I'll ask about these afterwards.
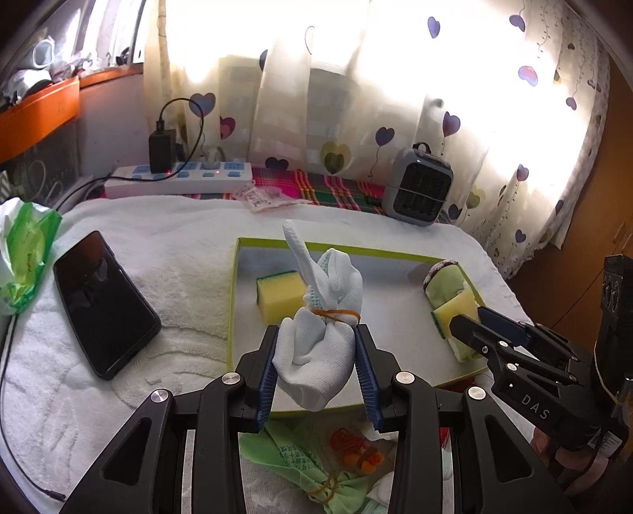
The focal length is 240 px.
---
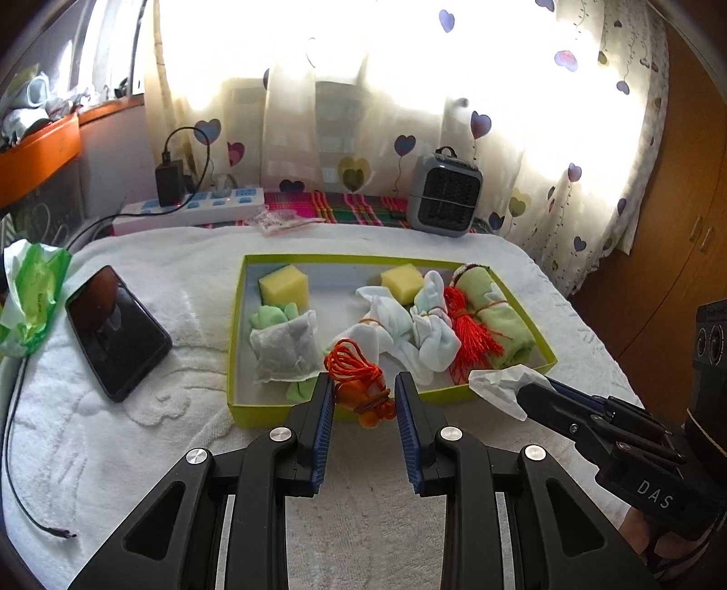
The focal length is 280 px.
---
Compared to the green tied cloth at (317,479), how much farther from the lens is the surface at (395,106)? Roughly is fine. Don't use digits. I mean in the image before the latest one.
Twenty-seven centimetres.
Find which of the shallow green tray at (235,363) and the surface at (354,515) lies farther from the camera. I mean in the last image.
The shallow green tray at (235,363).
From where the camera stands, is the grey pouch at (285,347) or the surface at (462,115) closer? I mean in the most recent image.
The grey pouch at (285,347).
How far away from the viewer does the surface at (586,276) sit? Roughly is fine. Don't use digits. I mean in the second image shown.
Seventy-nine centimetres.
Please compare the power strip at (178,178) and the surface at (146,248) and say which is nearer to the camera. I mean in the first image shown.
The surface at (146,248).
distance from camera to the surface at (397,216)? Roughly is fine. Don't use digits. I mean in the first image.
Forty-one centimetres.
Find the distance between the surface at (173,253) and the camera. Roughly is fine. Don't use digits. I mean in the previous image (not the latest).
Twenty-two centimetres.
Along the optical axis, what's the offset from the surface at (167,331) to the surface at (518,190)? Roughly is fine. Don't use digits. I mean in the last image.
Thirty-eight centimetres.
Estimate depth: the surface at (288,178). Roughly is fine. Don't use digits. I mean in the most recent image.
Forty-five centimetres.
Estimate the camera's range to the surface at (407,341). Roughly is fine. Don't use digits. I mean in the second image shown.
Twenty-two centimetres.
